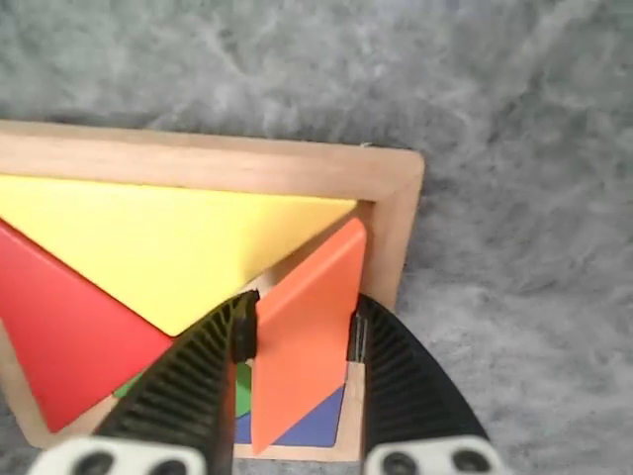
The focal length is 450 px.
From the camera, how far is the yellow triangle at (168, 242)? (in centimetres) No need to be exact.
The yellow triangle at (168, 242) lies at roughly 13 centimetres from the camera.
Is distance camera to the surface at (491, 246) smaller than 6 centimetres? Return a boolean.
False
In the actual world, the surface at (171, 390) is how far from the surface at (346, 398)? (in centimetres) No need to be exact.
The surface at (171, 390) and the surface at (346, 398) are 9 centimetres apart.
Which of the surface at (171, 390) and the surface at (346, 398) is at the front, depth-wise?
Of the surface at (171, 390) and the surface at (346, 398), the camera is closer to the surface at (171, 390).
